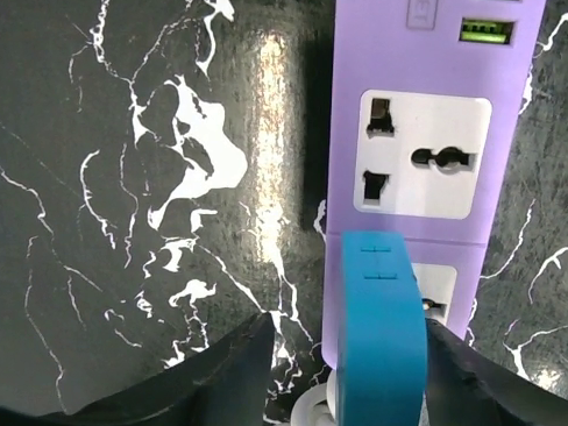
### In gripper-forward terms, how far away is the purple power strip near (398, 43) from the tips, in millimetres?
Something like 28 millimetres.

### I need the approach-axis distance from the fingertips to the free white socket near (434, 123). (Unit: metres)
0.021 metres forward.

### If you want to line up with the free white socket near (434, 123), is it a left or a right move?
The answer is right.

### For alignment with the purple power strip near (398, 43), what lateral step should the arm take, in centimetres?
Probably 1.3 centimetres to the right.

